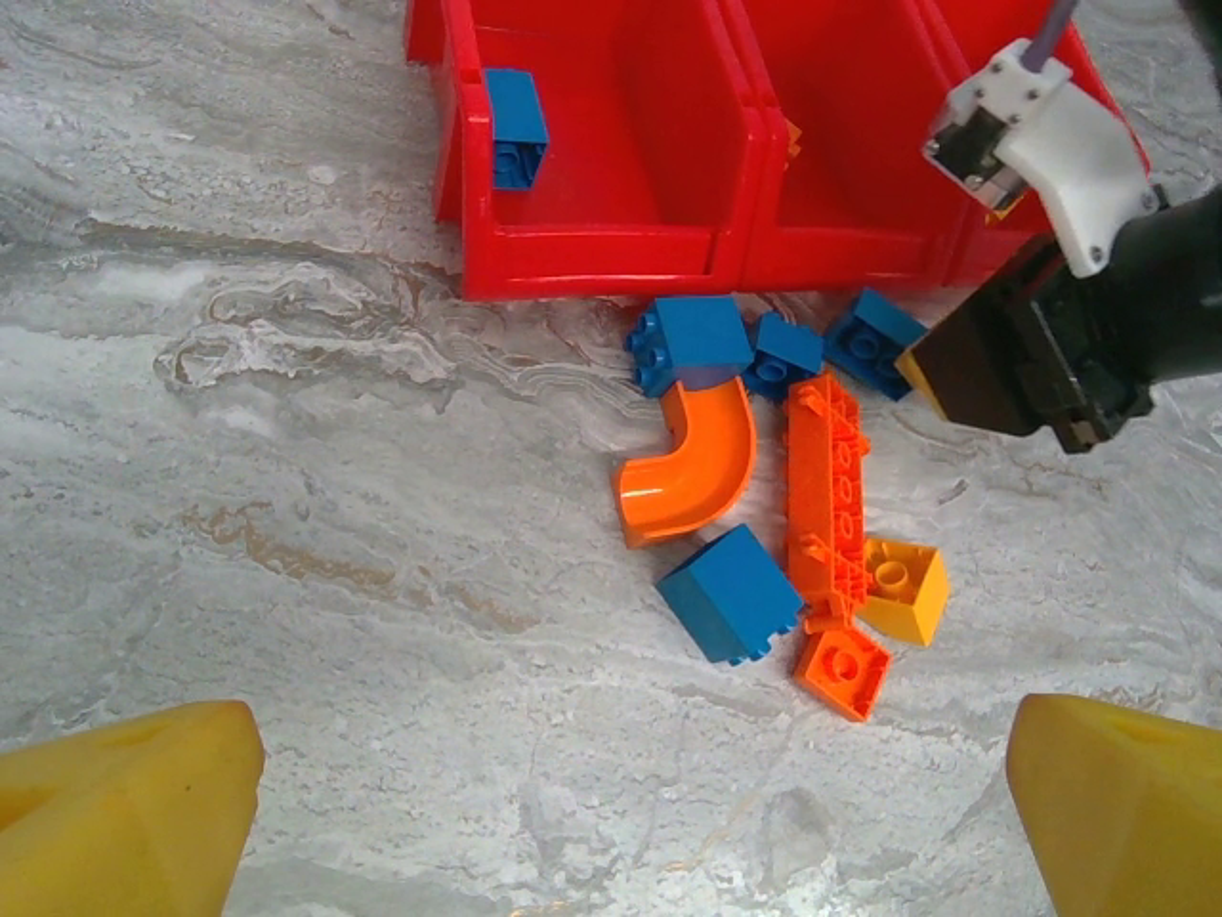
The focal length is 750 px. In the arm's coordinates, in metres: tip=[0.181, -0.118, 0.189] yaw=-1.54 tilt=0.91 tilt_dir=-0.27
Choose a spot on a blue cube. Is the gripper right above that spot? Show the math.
Blue cube: at (732, 597)
Where the gripper would land: (444, 765)
Offset right in the image ≈ 0.095 m
Offset up in the image ≈ 0.058 m
Image right, in the arm's axes = (cos(yaw), sin(yaw)) = (cos(-1.54), sin(-1.54)) = (0.031, -1.000)
Image up, in the arm's axes = (-sin(yaw), cos(yaw)) = (1.000, 0.031)
Move = offset right × image right + offset up × image up = 0.095 × (0.031, -1.000) + 0.058 × (1.000, 0.031) = (0.061, -0.093) m
New position = tip + move = (0.181, -0.118) + (0.061, -0.093) = (0.242, -0.211) m
Distance to move = √(0.061² + (-0.093)²) = 0.111 m
Lined up (within 0.02 m)? 0.111 ≥ 0.02, so no
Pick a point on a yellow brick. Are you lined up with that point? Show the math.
Yellow brick: at (909, 587)
Where the gripper would land: (444, 765)
Offset right in the image ≈ 0.178 m
Offset up in the image ≈ 0.069 m
Image right, in the arm's axes = (cos(yaw), sin(yaw)) = (cos(-1.54), sin(-1.54)) = (0.031, -1.000)
Image up, in the arm's axes = (-sin(yaw), cos(yaw)) = (1.000, 0.031)
Move = offset right × image right + offset up × image up = 0.178 × (0.031, -1.000) + 0.069 × (1.000, 0.031) = (0.075, -0.176) m
New position = tip + move = (0.181, -0.118) + (0.075, -0.176) = (0.256, -0.294) m
Distance to move = √(0.075² + (-0.176)²) = 0.191 m
Lined up (within 0.02 m)? 0.191 ≥ 0.02, so no
